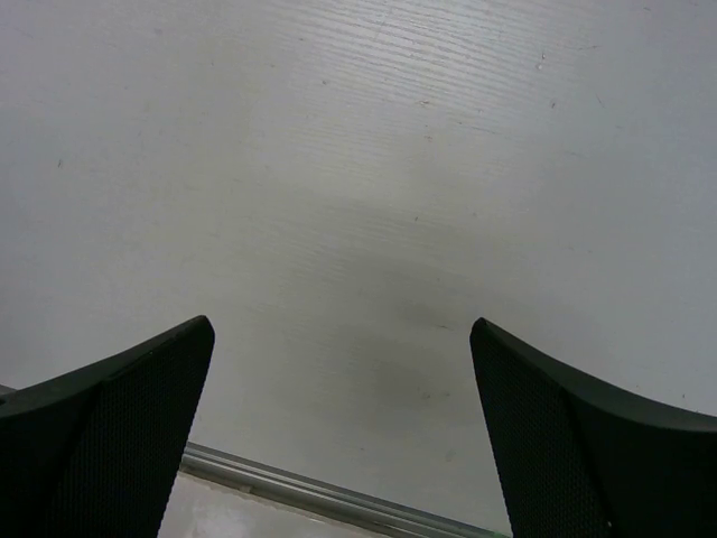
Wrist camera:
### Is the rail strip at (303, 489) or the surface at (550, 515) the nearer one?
The surface at (550, 515).

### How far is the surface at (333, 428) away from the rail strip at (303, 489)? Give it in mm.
66 mm.

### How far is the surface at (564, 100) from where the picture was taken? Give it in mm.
262 mm.

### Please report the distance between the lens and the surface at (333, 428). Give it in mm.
343 mm.

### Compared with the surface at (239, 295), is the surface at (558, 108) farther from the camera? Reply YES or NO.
NO.

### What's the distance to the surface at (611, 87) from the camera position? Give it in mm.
257 mm.

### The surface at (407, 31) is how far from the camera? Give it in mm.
265 mm.

